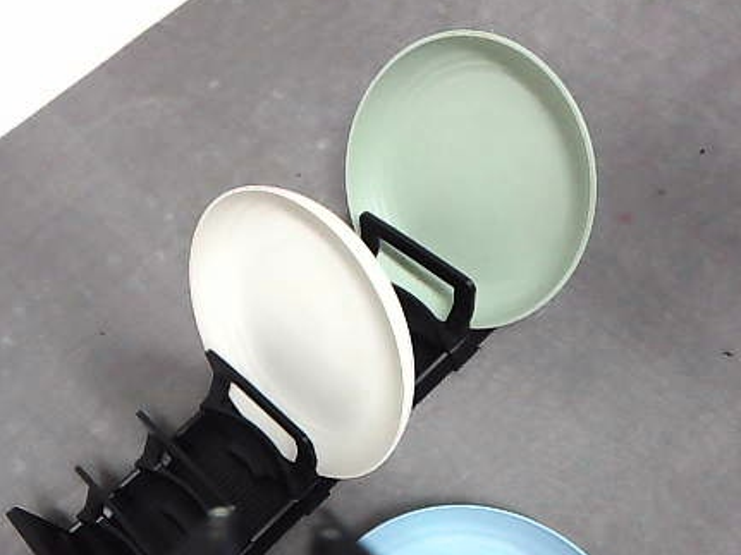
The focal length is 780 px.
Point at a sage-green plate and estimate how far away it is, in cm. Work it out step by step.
Position in the image: (471, 157)
Edge pixels: (373, 79), (580, 255)
Size in pixels = √((580 - 373)² + (255 - 79)²) = 272 px
Actual size ≈ 19.4 cm
Distance from the camera = focal length · actual size / size in pixels = 780 · 19.4 / 272 = 55.6 cm
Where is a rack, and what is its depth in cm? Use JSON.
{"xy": [219, 461], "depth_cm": 57.6}
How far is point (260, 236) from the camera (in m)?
0.512
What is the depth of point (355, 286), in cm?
46.3
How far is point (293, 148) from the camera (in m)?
0.722
